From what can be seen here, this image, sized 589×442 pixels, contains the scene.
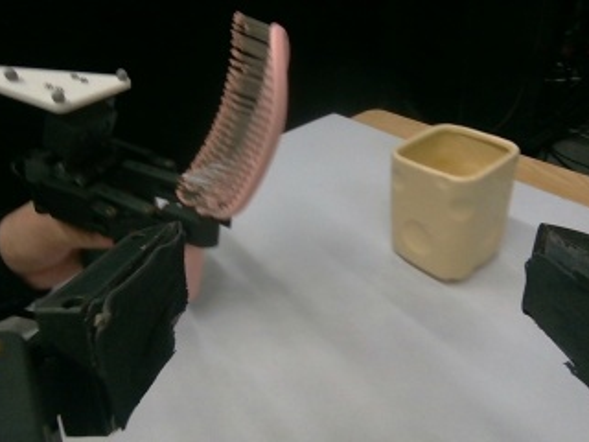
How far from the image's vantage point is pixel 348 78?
1574 millimetres

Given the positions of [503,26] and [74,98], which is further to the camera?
[503,26]

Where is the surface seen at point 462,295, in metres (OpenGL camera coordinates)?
(0.143, -0.063, -0.333)

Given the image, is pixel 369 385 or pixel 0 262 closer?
pixel 369 385

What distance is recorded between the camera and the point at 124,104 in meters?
1.178

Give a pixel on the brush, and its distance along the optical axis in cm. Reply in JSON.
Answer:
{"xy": [242, 120], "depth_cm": 22.9}

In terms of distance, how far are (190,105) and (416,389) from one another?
1191 mm

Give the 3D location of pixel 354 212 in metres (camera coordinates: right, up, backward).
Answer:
(0.069, 0.009, -0.453)

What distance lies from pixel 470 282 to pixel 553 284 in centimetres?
28.3

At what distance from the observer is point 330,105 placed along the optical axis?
1.602 metres

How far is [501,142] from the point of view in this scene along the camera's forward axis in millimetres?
315

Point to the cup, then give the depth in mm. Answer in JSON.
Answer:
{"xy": [453, 196], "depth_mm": 289}

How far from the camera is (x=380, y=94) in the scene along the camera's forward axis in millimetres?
1668

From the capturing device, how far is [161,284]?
0.269ft

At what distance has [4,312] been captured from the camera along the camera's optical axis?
0.340m

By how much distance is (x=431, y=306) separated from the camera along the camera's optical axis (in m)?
0.329

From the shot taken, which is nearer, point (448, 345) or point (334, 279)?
point (448, 345)

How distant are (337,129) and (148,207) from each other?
435 millimetres

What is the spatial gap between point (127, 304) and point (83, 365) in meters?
0.011
